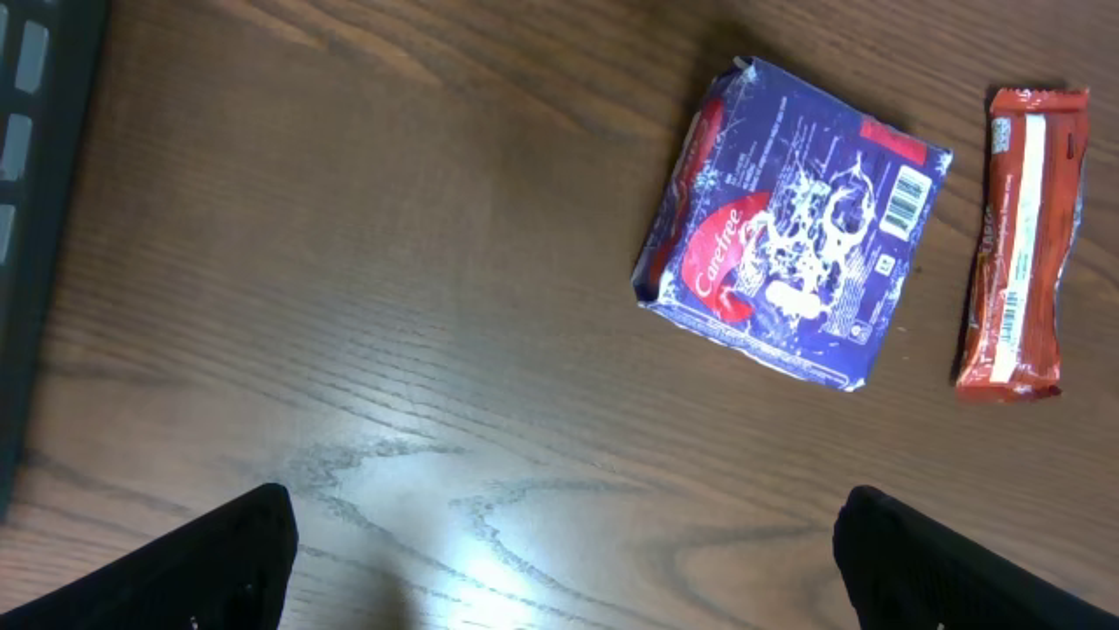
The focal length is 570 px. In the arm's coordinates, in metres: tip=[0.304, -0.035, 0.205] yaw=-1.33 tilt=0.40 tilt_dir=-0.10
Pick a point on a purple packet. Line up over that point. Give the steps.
Purple packet: pixel (775, 261)
Going straight down, the gripper lands at: (506, 346)
Error right in the picture ≈ 0.121 m
Error up in the picture ≈ 0.047 m
Picture right, in the arm's axes = (cos(yaw), sin(yaw)) = (cos(-1.33), sin(-1.33)) = (0.238, -0.971)
Picture up, in the arm's axes = (-sin(yaw), cos(yaw)) = (0.971, 0.238)
Move = error right × picture right + error up × picture up = 0.121 × (0.238, -0.971) + 0.047 × (0.971, 0.238) = (0.074, -0.106) m
Target = tip + move = (0.304, -0.035) + (0.074, -0.106) = (0.378, -0.141) m
Length of the move = √(0.074² + (-0.106)²) = 0.129 m
Lined up to begin with (within 0.02 m)? 0.129 ≥ 0.02, so no
